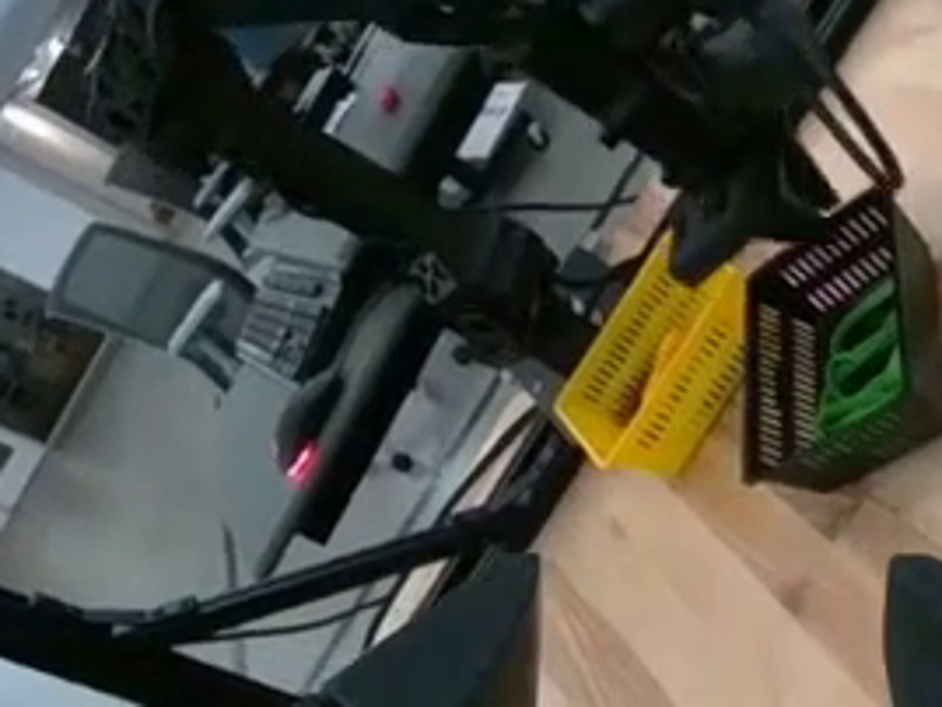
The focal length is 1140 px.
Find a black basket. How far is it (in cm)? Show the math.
Location: (810, 281)
Endpoints: (847, 204), (847, 484)
Size in pixels = 484 − 204 = 280 px
True size ≈ 15.7 cm
Depth = focal length × true size / size in pixels = 1140 × 15.7 / 280 = 63.9 cm
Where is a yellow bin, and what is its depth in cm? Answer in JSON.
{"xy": [681, 383], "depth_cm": 73.1}
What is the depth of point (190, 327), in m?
3.298
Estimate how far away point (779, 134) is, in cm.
60.6
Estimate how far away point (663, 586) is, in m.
0.713
